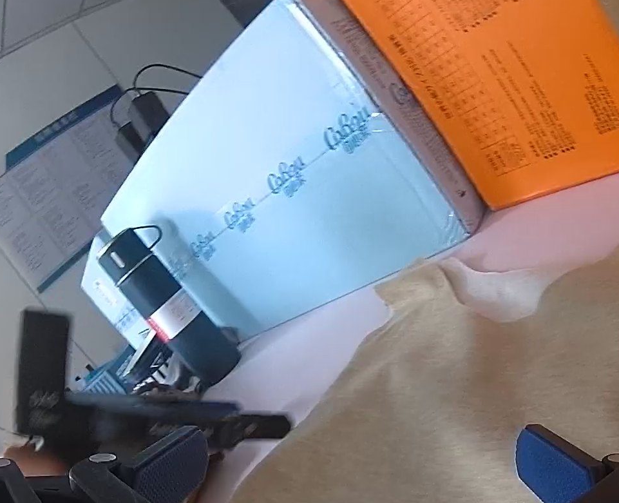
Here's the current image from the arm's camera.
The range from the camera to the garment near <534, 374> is 0.20 m.
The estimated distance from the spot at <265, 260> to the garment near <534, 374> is 0.39 m.
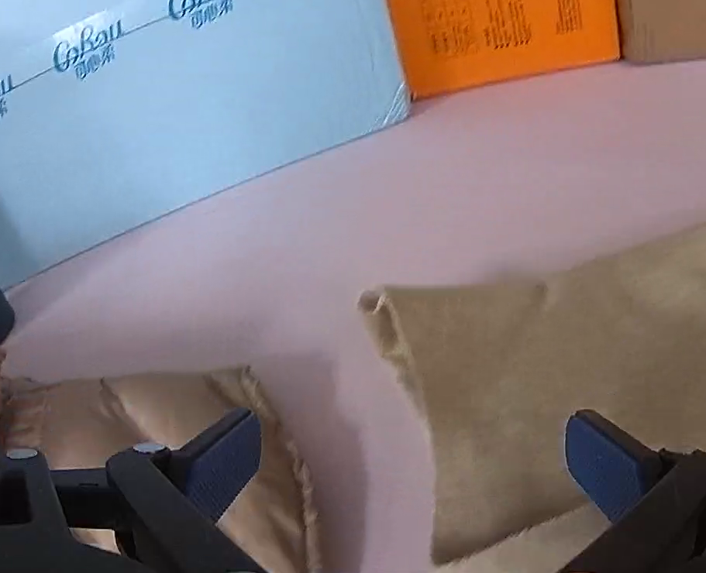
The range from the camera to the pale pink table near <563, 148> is 0.35 m.
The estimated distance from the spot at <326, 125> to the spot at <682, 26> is 0.31 m.
